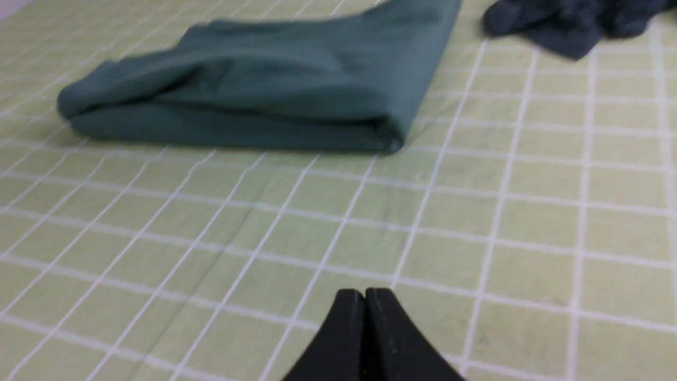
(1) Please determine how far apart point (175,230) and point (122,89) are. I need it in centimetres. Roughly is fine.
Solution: 17cm
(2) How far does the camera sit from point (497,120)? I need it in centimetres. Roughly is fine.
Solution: 40cm
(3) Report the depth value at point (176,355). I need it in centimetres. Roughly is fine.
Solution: 28cm
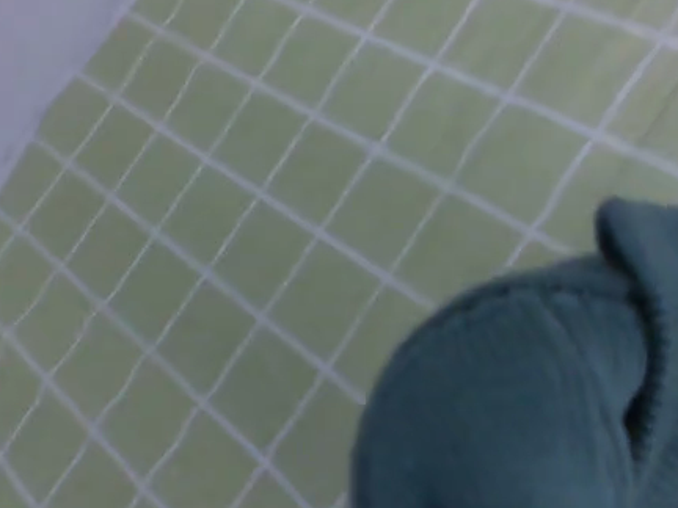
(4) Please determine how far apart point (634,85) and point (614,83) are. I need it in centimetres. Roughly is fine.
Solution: 1cm
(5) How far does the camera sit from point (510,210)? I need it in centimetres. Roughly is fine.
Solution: 50cm
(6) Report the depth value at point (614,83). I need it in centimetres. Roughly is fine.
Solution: 50cm
